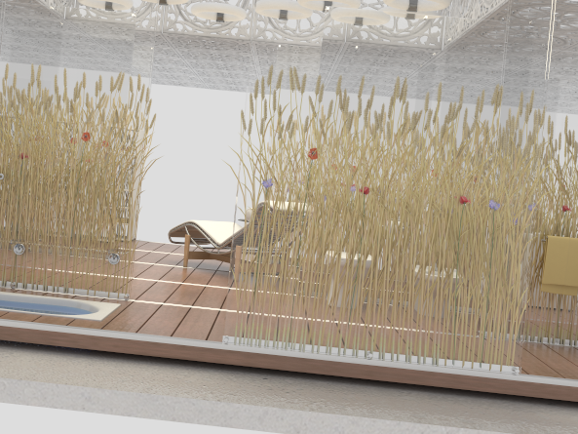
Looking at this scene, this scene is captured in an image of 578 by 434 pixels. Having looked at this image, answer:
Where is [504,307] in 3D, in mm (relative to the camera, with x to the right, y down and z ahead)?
(1288, 540, 5303)

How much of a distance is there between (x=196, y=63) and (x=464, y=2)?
9716 mm

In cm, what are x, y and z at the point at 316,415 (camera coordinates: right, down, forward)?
(14, 105, 464)

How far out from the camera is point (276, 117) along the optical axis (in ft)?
17.2

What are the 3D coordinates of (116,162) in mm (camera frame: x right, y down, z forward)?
(-1309, -413, 6489)

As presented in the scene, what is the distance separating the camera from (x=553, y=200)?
6529mm

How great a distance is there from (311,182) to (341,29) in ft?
3.11

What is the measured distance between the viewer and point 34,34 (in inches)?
253

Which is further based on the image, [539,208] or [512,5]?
[539,208]

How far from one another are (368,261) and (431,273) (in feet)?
1.25

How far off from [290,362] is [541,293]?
88.6 inches

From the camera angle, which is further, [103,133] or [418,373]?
[103,133]

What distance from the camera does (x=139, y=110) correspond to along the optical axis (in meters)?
6.47

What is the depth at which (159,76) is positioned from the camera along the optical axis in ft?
56.2

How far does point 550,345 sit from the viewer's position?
21.5ft

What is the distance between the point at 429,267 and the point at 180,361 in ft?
5.42

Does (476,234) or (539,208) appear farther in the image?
(539,208)

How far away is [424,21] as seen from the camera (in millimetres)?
5216

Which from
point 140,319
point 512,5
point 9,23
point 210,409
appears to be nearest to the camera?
point 210,409

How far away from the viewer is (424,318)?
17.4ft

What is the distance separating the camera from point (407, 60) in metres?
5.23

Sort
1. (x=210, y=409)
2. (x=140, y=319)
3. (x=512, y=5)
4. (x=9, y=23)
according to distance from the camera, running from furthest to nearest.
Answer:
(x=9, y=23), (x=140, y=319), (x=512, y=5), (x=210, y=409)

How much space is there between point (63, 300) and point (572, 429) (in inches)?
139
